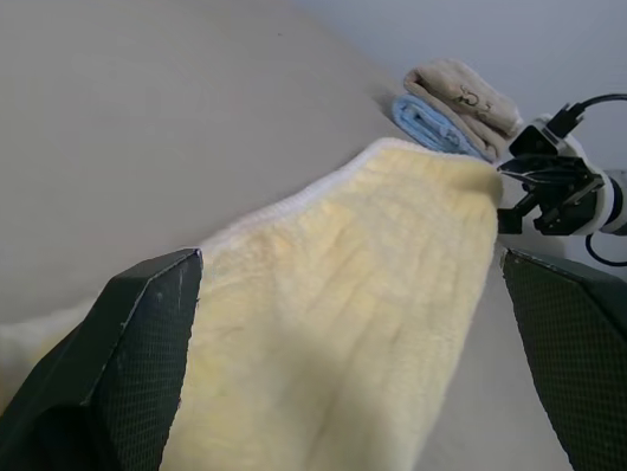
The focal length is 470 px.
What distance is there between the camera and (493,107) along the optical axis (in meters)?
0.569

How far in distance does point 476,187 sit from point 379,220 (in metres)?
0.178

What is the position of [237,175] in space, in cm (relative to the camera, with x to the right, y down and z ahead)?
(-4.4, -3.4, 26.5)

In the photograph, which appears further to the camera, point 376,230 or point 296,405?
point 376,230

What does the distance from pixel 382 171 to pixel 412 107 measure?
0.810 feet

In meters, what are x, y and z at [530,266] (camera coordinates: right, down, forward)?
(0.043, 0.006, 0.093)

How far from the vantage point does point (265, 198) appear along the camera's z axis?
10.29 inches

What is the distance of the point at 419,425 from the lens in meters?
0.186

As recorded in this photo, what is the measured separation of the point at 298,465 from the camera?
0.141 metres

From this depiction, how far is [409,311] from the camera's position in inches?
9.37

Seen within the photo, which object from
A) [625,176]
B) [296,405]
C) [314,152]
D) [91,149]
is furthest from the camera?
[625,176]

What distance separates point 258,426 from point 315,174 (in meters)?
0.206

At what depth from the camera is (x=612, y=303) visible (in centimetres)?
7.1

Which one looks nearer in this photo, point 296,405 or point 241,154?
point 296,405

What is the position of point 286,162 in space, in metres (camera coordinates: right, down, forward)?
(-0.018, -0.049, 0.314)

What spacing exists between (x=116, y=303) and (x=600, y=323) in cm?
7.3

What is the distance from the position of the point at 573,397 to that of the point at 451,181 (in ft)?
1.183

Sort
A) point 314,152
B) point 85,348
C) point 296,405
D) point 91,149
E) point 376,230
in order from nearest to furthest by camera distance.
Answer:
1. point 85,348
2. point 296,405
3. point 91,149
4. point 376,230
5. point 314,152

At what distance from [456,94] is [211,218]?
0.449 m

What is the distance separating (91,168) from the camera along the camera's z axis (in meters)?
0.199

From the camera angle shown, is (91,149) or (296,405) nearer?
(296,405)

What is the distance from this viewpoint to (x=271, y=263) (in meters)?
0.208

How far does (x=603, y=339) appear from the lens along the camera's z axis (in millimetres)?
70
